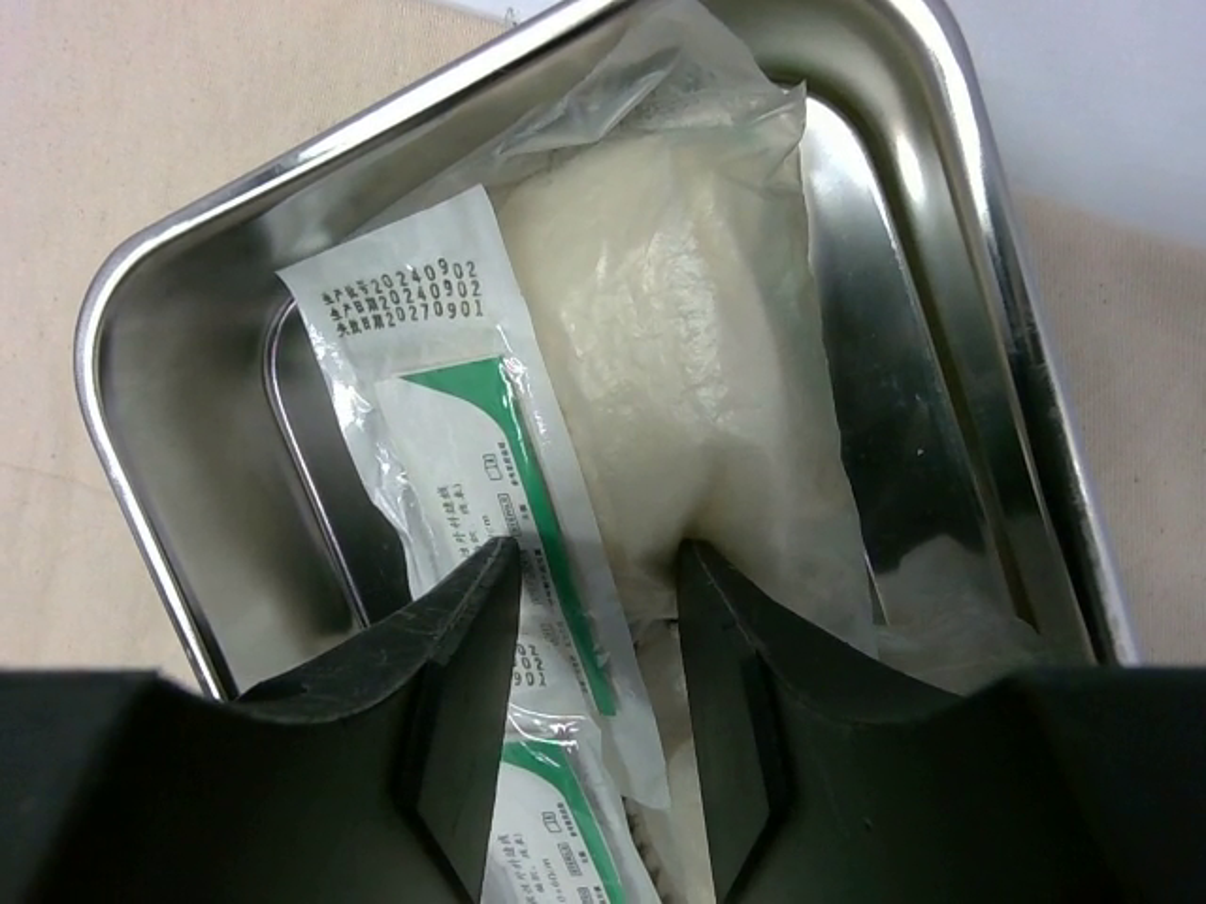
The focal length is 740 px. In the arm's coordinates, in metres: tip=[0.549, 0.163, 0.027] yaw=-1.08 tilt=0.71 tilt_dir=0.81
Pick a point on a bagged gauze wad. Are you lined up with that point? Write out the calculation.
Bagged gauze wad: at (660, 339)
Spot straight below the gripper: (584, 542)
Error right in the image: about 0.018 m
Error up in the image: about 0.042 m
Image right, in the arm's axes = (cos(yaw), sin(yaw)) = (cos(-1.08), sin(-1.08)) = (0.471, -0.882)
Image up, in the arm's axes = (-sin(yaw), cos(yaw)) = (0.882, 0.471)
Move = error right * image right + error up * image up = 0.018 * (0.471, -0.882) + 0.042 * (0.882, 0.471) = (0.046, 0.004) m
Target = tip + move = (0.549, 0.163) + (0.046, 0.004) = (0.595, 0.167) m
Distance to move = sqrt(0.046^2 + 0.004^2) = 0.046 m
Lined up (within 0.02 m)? 0.046 >= 0.02, so no
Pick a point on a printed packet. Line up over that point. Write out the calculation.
Printed packet: at (443, 415)
Spot straight below the gripper: (584, 542)
Error right in the image: about -0.023 m
Error up in the image: about 0.028 m
Image right, in the arm's axes = (cos(yaw), sin(yaw)) = (cos(-1.08), sin(-1.08)) = (0.471, -0.882)
Image up, in the arm's axes = (-sin(yaw), cos(yaw)) = (0.882, 0.471)
Move = error right * image right + error up * image up = -0.023 * (0.471, -0.882) + 0.028 * (0.882, 0.471) = (0.014, 0.033) m
Target = tip + move = (0.549, 0.163) + (0.014, 0.033) = (0.563, 0.196) m
Distance to move = sqrt(0.014^2 + 0.033^2) = 0.036 m
Lined up already (within 0.02 m)? 0.036 >= 0.02, so no
